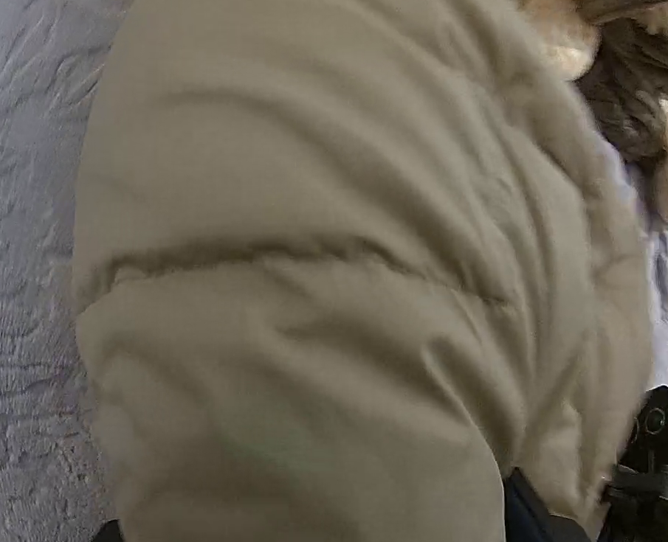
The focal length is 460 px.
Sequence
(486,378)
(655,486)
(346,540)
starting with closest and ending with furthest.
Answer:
(346,540)
(486,378)
(655,486)

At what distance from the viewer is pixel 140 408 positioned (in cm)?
6.8

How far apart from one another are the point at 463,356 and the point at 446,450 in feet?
0.06

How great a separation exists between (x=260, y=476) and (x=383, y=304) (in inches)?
1.29

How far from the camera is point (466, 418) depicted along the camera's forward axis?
0.252 ft

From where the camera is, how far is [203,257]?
7.2 centimetres

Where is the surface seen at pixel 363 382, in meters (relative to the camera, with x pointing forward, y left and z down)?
(0.068, -0.005, 0.017)

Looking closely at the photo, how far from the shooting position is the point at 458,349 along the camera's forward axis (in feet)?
0.26

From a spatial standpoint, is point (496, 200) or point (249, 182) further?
point (496, 200)

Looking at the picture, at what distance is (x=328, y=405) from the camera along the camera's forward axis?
6.5 centimetres

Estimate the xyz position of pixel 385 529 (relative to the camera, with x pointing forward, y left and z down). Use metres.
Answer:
(0.063, -0.008, 0.040)

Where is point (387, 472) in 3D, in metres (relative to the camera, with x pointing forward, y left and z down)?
(0.065, -0.008, 0.031)

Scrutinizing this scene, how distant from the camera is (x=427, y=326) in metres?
0.07

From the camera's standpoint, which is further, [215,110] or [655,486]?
[655,486]

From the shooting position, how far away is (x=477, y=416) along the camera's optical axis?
8.2 centimetres

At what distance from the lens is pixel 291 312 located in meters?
0.07

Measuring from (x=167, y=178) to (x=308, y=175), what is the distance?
25 millimetres

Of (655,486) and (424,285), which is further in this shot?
(655,486)

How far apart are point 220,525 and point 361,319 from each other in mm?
39

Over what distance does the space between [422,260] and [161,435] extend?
0.176 ft

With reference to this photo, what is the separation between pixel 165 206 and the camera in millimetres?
74

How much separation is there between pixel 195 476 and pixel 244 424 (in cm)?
1.2

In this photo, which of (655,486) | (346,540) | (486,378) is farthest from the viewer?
(655,486)
